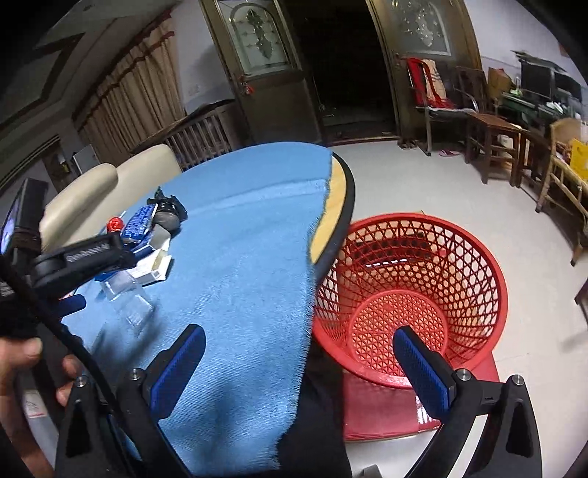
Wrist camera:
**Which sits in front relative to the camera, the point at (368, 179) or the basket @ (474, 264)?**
Should be the basket @ (474, 264).

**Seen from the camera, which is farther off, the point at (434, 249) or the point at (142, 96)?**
The point at (142, 96) sits farther back.

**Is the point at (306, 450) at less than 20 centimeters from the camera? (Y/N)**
Y

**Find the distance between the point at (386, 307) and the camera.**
I'd estimate 34.4 centimeters.

